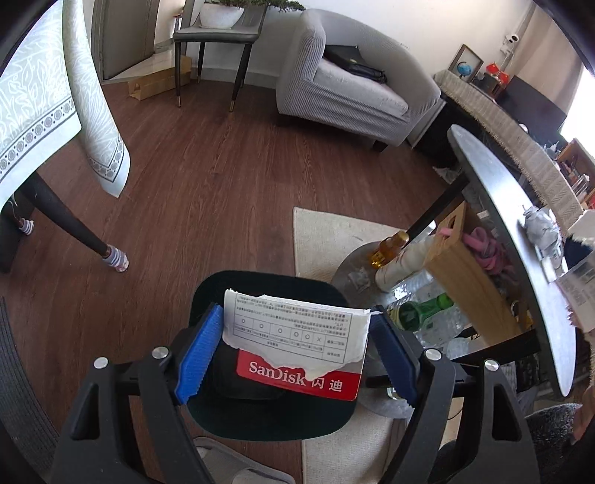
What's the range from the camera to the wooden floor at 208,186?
Approx. 71.7 centimetres.
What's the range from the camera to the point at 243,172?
Approx. 79.5 centimetres.
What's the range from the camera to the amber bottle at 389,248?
Approx. 50.6 centimetres.
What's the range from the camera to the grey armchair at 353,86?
Approx. 77.6 centimetres.
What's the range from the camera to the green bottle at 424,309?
Approx. 37.1 centimetres.
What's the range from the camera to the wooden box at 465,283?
Approx. 26.8 centimetres.
